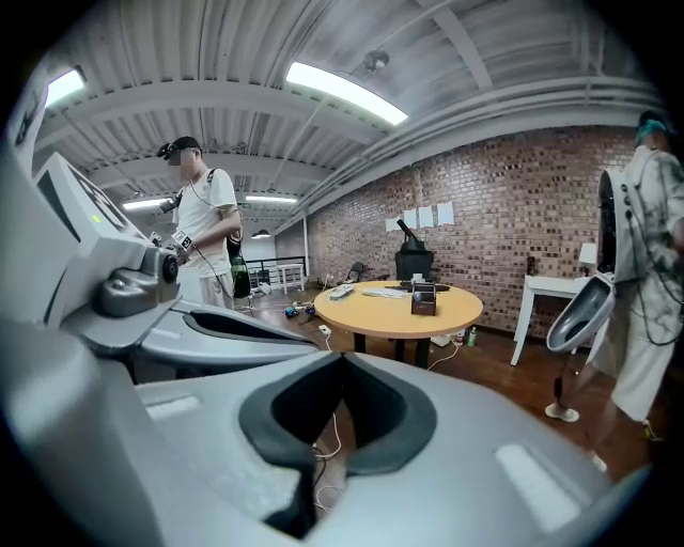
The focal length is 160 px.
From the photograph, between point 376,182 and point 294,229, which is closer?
point 376,182

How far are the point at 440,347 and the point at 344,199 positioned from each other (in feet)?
11.178

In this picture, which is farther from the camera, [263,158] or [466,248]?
[263,158]

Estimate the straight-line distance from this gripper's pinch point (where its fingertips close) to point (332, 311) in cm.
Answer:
67.3

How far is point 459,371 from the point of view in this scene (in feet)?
3.638

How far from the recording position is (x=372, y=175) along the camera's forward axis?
2.833 m

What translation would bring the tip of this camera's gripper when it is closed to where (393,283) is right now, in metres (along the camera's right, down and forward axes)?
(0.434, 0.053, 1.233)

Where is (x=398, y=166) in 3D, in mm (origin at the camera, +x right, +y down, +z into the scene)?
(913, -1769, 2363)

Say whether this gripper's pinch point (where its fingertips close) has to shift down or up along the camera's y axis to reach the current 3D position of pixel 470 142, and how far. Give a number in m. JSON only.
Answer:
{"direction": "up", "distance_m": 1.704}

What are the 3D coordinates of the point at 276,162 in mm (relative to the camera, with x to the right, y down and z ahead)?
(-1332, -2142, 2707)

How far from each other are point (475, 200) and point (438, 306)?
5.794 ft

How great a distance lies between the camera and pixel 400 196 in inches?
96.22

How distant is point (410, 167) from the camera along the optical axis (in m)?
2.199

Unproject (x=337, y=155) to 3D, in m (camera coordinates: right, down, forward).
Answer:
(-0.132, -2.330, 2.842)

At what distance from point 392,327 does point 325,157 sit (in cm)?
349.1

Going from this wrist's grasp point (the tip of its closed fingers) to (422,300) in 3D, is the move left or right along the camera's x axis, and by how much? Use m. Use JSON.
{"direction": "right", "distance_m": 0.346}

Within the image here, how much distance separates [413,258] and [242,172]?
326.3 centimetres

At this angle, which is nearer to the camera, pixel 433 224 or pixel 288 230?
pixel 433 224

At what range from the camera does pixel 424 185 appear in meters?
2.077

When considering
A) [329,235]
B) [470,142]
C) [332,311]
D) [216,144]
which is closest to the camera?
[332,311]

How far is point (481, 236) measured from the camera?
158.1 centimetres

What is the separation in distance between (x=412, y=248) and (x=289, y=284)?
367.5 cm

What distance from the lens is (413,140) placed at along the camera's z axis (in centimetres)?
181.2

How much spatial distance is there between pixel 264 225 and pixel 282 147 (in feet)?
10.782

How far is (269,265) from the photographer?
4914 millimetres

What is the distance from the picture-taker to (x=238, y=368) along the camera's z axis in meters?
0.060

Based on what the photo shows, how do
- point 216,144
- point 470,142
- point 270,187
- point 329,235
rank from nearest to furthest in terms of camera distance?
point 470,142 → point 216,144 → point 270,187 → point 329,235
